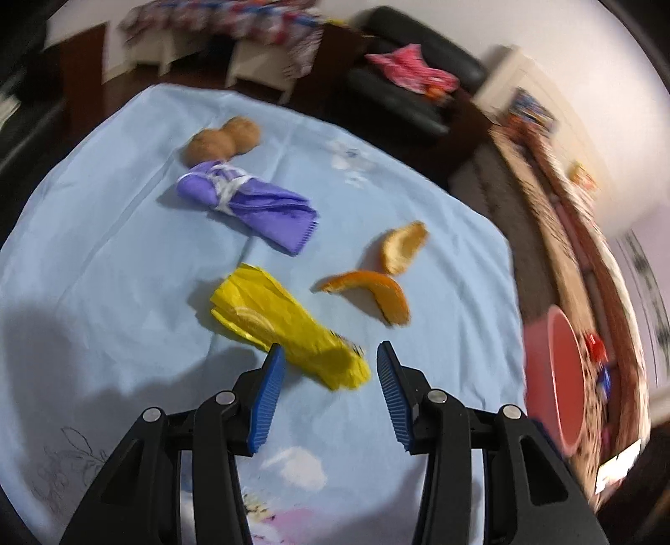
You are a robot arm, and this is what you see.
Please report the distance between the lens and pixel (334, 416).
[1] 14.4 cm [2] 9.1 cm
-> 1
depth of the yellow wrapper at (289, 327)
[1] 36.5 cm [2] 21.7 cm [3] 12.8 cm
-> 3
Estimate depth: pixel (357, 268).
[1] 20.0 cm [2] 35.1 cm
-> 1
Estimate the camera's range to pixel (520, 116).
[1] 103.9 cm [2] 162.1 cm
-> 1
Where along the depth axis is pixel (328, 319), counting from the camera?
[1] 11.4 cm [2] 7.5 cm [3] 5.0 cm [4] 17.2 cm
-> 4
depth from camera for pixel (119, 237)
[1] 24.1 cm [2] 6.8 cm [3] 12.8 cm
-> 3
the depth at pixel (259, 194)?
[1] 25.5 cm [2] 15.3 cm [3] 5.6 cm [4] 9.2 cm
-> 2
